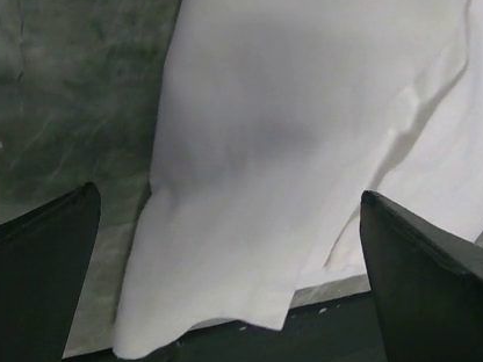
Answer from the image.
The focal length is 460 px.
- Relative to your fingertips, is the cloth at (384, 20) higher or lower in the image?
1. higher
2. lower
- 1
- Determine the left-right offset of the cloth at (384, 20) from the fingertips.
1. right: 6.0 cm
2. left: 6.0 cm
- 1
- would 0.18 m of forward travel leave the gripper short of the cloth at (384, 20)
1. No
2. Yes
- 1
